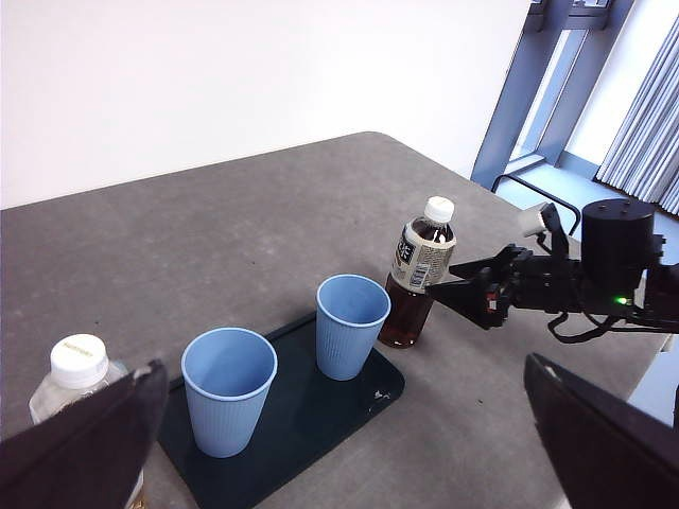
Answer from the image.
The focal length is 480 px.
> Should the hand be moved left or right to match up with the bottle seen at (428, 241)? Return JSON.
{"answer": "right"}
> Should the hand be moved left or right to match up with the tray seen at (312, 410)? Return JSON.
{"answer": "left"}
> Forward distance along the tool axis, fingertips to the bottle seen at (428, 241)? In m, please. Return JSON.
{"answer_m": 0.408}
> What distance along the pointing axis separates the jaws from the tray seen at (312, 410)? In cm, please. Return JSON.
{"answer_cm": 33.7}
